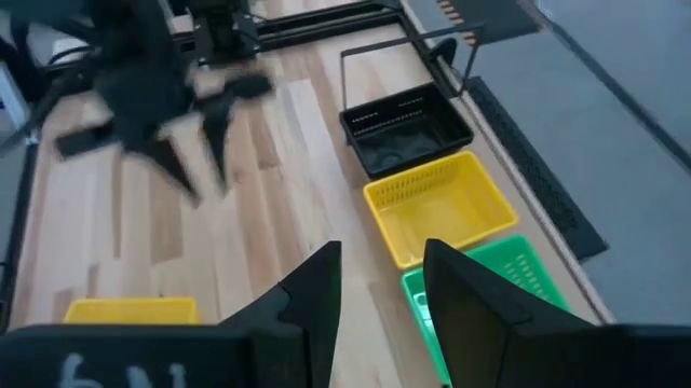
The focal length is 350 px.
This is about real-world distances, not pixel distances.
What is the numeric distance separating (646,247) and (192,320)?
66.91 inches

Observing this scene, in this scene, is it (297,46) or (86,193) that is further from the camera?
(297,46)

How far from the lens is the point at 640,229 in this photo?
4.713 feet

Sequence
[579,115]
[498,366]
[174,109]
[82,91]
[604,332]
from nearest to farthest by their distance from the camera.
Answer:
[604,332] < [498,366] < [174,109] < [82,91] < [579,115]

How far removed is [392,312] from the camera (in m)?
0.464

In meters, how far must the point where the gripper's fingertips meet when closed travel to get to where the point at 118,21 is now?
0.286

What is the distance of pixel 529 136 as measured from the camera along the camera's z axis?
168.4 centimetres

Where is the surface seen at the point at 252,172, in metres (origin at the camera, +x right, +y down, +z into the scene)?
(-0.161, -0.039, 0.577)

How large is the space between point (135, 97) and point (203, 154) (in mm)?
327

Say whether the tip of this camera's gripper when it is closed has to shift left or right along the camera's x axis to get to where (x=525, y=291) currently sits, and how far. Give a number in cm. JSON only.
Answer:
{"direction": "right", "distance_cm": 2.5}

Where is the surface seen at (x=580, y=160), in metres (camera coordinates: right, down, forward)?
(1.070, -0.169, 1.610)

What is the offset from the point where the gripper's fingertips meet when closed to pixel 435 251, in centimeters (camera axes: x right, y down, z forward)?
(1.3, -0.3, -1.2)

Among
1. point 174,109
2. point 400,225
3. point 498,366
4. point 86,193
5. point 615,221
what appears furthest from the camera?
point 615,221

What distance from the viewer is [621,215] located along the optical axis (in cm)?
146.8

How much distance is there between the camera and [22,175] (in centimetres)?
59.0

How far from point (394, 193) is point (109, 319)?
39.5 centimetres

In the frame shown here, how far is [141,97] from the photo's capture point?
283mm

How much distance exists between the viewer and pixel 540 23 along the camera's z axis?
6.925 ft

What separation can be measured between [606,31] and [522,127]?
0.998m

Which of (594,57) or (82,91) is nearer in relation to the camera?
(82,91)

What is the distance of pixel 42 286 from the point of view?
0.493m

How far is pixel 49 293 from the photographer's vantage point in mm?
487

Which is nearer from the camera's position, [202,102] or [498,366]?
[498,366]

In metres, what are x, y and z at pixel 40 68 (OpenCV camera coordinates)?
(-0.596, -0.247, 0.667)

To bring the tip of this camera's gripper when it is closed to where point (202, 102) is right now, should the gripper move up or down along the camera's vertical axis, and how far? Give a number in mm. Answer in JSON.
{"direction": "up", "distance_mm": 102}

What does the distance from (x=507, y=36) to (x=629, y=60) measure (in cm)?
66.6

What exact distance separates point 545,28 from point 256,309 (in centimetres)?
256.8
